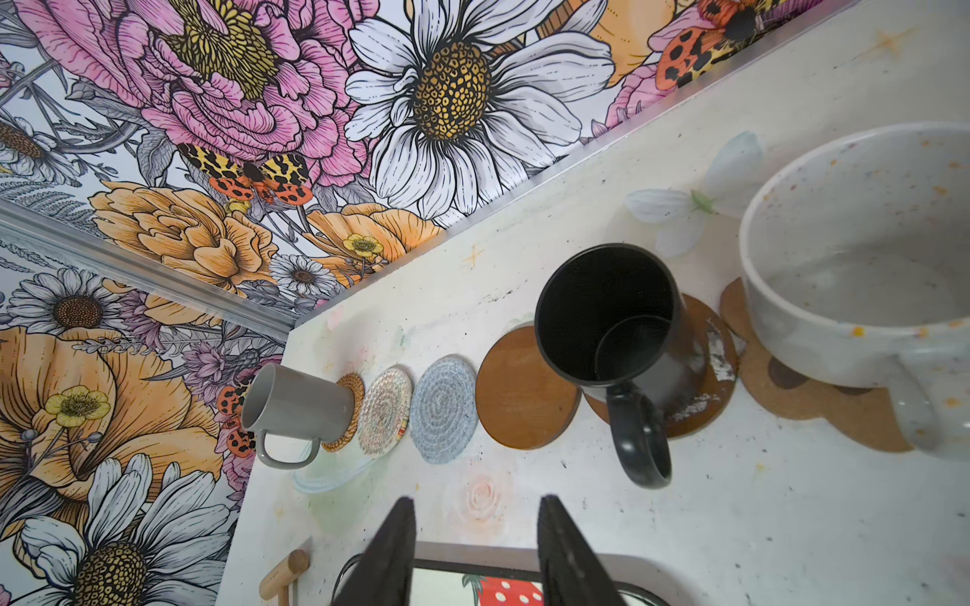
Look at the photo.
Compute the left/right, up/down and forward/back components of the move to the speckled mug located at 850,251, in the hand frame.

Roughly 219 millimeters right, 33 millimeters up and 128 millimeters forward.

sideways move needed to align with the black mug located at 604,314?

Around 102 millimeters right.

